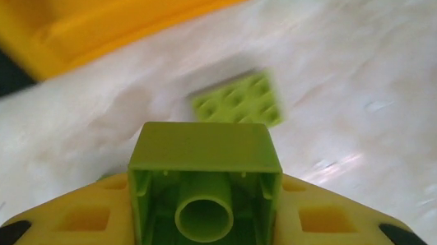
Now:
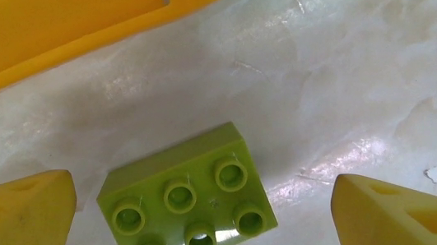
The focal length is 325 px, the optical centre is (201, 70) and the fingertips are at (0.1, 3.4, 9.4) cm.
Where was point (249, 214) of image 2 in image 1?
[269, 114]
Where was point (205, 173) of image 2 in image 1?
[247, 89]
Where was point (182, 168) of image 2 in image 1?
[234, 86]
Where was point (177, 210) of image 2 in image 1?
[232, 107]
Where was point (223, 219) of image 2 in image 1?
[255, 115]
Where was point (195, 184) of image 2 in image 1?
[241, 94]
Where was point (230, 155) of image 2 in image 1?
[260, 79]
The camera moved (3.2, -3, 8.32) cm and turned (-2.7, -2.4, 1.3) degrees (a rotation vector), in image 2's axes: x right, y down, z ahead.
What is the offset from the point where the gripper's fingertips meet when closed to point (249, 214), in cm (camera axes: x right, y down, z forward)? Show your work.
Match in image 1: (269, 114)
Lens distortion: small
With the camera's turn undone = (269, 114) rotated by (2.7, 2.4, -1.3) degrees = (284, 97)
Disparity in y = 97 - 214 = -117 px
Pixels from centre = 97 - 70 = 27 px
Depth = (focal length * move down - pixels from centre * move ahead) / disparity = (325 * (-3) - 27 * 8.32) / (-117) = (-975 - 224.64) / (-117) = -1199.64 / (-117) = 10.3 cm
Right of the camera = (x - centre x) * depth / focal length = (249 - 201) * 10.3 / 325 = 1.5 cm
Down from the camera = (y - centre y) * depth / focal length = (214 - 70) * 10.3 / 325 = 4.6 cm
From the fingertips = (right, down, depth) - fingertips = (1.5, 4.6, 10.3) - (0.1, 3.4, 9.4) = (1.4, 1.2, 0.9) cm
Between the fingers? maybe
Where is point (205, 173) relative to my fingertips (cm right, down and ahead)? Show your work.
Match in image 1: (247, 89)
Lens distortion: small
With the camera's turn undone = (247, 89) rotated by (2.7, 2.4, -1.3) degrees = (261, 73)
Disparity in y = 73 - 173 = -100 px
Pixels from centre = 73 - 70 = 3 px
Depth = (focal length * move down - pixels from centre * move ahead) / disparity = (325 * (-3) - 3 * 8.32) / (-100) = (-975 - 24.96) / (-100) = -999.96 / (-100) = 10.0 cm
Right of the camera = (x - centre x) * depth / focal length = (205 - 201) * 10.0 / 325 = 0.1 cm
Down from the camera = (y - centre y) * depth / focal length = (173 - 70) * 10.0 / 325 = 3.2 cm
From the fingertips = (right, down, depth) - fingertips = (0.1, 3.2, 10.0) - (0.1, 3.4, 9.4) = (0.0, -0.2, 0.6) cm
Between the fingers? maybe
